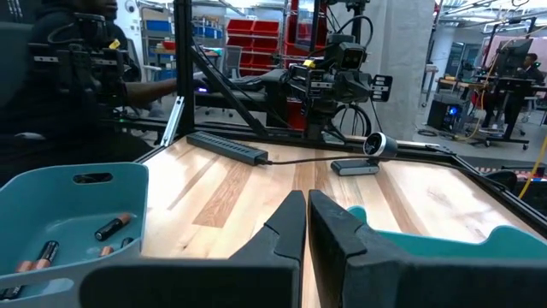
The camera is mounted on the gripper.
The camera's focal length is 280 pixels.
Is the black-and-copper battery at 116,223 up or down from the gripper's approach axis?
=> down
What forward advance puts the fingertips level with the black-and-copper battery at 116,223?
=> roughly 21.9 cm
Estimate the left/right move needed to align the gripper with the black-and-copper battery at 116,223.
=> left by 23.0 cm
